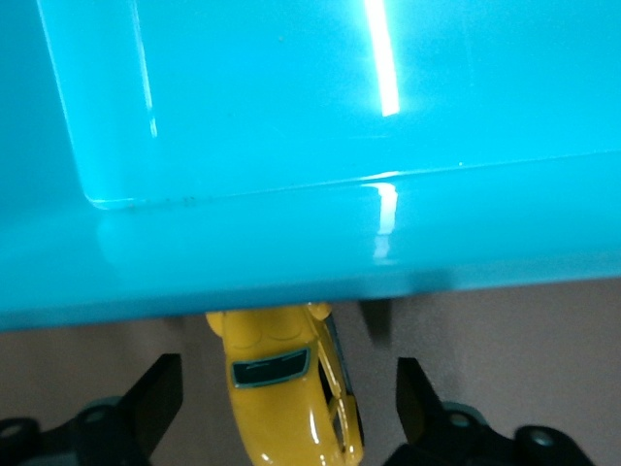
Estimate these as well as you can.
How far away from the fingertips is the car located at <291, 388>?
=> 3.0 cm.
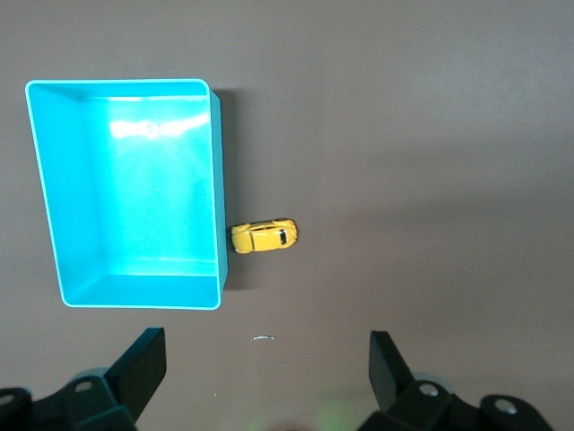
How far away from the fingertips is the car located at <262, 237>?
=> 39.5 cm.
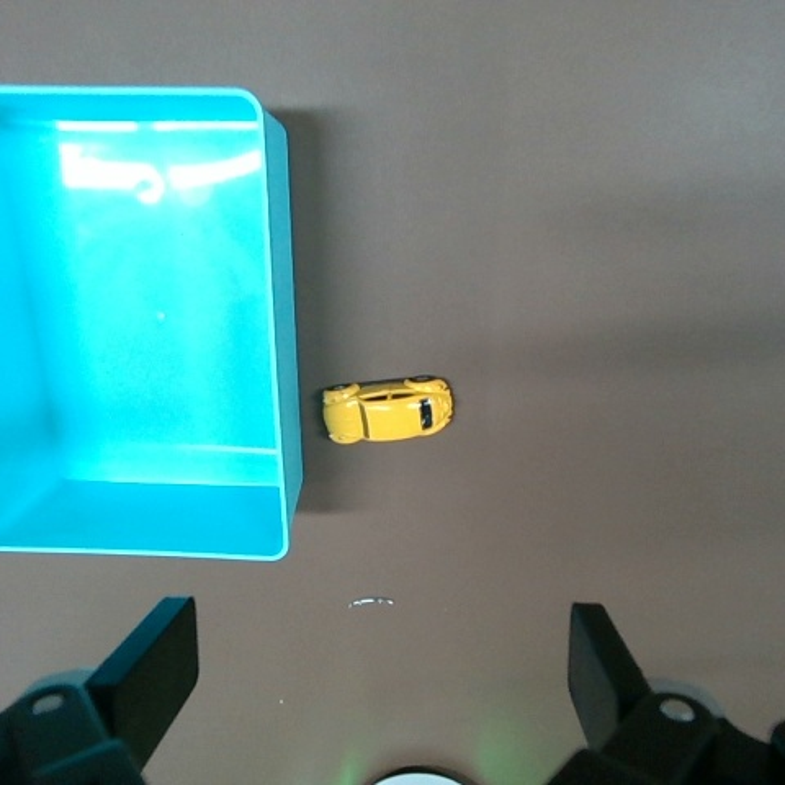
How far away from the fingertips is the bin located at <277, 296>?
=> 30.4 cm.
